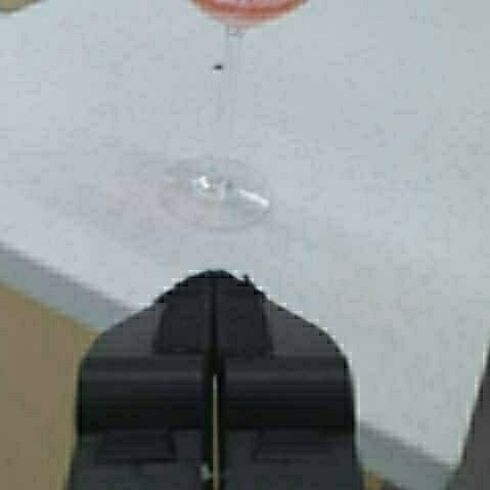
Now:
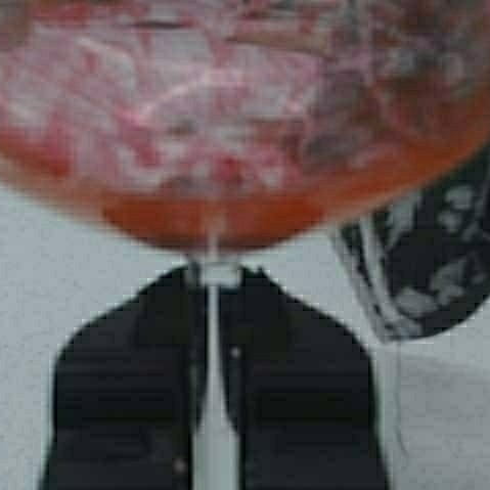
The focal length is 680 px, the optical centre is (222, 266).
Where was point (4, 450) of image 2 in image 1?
[157, 100]
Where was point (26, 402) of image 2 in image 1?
[172, 78]
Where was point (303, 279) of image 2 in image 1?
[391, 37]
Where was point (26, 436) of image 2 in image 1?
[171, 95]
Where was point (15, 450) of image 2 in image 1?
[164, 101]
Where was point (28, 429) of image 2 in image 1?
[173, 92]
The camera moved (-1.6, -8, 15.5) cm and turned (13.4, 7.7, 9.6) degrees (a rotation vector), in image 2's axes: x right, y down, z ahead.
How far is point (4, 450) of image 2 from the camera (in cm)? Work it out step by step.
Match in image 1: (157, 100)
Lens distortion: small
Without the rotation = (157, 100) rotated by (-13.4, -7.7, -9.6) degrees = (52, 280)
Disparity in y = 280 − 450 = -170 px
Pixels from centre = 280 − 266 = 14 px
Depth = (focal length × move down − pixels from centre × move ahead) ÷ disparity = (680 × (-8) − 14 × 15.5) ÷ (-170) = (-5440 − 217) ÷ (-170) = -5657 ÷ (-170) = 33.3 cm
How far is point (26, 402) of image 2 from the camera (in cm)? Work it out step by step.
Match in image 1: (172, 78)
Lens distortion: small
Without the rotation = (172, 78) rotated by (-13.4, -7.7, -9.6) degrees = (65, 257)
Disparity in y = 257 − 402 = -145 px
Pixels from centre = 257 − 266 = -9 px
Depth = (focal length × move down − pixels from centre × move ahead) ÷ disparity = (680 × (-8) − (-9) × 15.5) ÷ (-145) = (-5440 − (-139.5)) ÷ (-145) = -5300.5 ÷ (-145) = 36.6 cm
